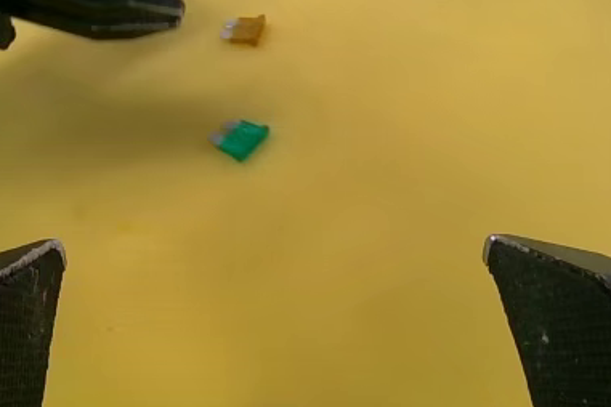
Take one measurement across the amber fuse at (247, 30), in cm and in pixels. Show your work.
Physical size ≈ 1.9 cm
Edge pixels: (223, 30), (263, 30)
Apparent size = 263 - 223 = 40 px
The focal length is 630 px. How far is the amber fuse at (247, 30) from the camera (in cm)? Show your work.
Depth = focal length × physical size / apparent size = 630 × 1.9 / 40 = 29.9 cm
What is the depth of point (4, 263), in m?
0.09
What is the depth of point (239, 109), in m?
0.26
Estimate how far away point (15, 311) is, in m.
0.08
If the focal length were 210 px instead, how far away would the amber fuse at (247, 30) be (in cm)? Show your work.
Depth = focal length × physical size / apparent size = 210 × 1.9 / 40 = 10.0 cm
